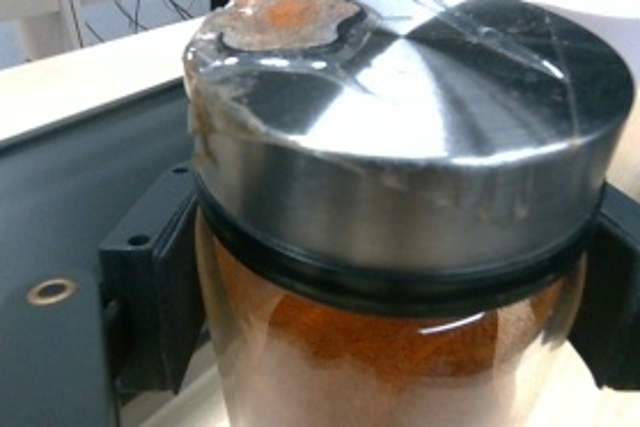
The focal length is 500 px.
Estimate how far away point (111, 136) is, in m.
0.357
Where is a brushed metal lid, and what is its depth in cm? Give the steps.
Position in the image: (409, 111)
Edge pixels: (192, 122), (618, 132)
Apparent size = √((618 − 192)² + (132 − 122)²) = 426 px
True size ≈ 5.1 cm
Distance from the camera = focal length × true size / apparent size = 500 × 5.1 / 426 = 6.0 cm
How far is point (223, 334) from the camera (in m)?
0.076
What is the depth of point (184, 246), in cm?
7.8
